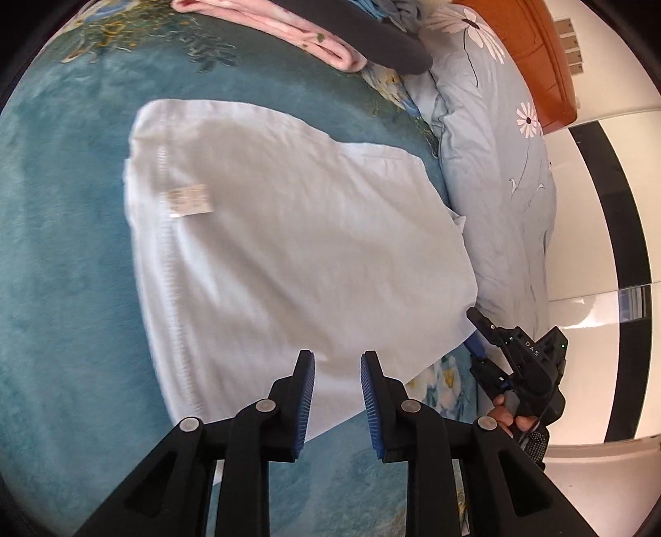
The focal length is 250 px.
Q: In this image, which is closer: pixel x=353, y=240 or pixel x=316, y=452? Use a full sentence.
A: In this photo, of pixel x=353, y=240 and pixel x=316, y=452, the one closer to the camera is pixel x=316, y=452.
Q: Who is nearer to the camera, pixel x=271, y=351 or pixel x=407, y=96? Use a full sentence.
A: In this photo, of pixel x=271, y=351 and pixel x=407, y=96, the one closer to the camera is pixel x=271, y=351.
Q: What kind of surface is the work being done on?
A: It is being done on a soft blue-green blanket with a floral pattern, which looks to be on a bed.
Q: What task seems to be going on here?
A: Someone seems to be using hand-held grippers to fold or spread out a piece of white cloth.
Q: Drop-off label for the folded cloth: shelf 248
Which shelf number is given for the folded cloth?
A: Shelf 248
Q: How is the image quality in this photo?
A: The picture is bright and fairly clear, with wide-angle distortion and dark corners.
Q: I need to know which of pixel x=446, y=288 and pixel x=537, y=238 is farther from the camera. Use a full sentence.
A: Comparing how far pixel x=446, y=288 and pixel x=537, y=238 are from the camera, the farther is pixel x=537, y=238.
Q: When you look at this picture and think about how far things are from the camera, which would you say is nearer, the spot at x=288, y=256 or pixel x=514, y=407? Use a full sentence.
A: Of the spot at x=288, y=256 and pixel x=514, y=407, the camera is closer to the spot at x=288, y=256.
